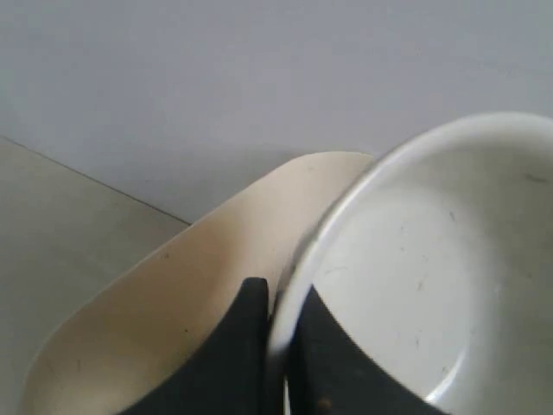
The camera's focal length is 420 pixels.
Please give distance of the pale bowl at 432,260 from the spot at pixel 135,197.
~40.0 cm.

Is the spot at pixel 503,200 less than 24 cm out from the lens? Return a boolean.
True

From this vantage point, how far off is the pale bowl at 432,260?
~14.8 cm.

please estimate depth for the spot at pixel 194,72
~33.7 cm.

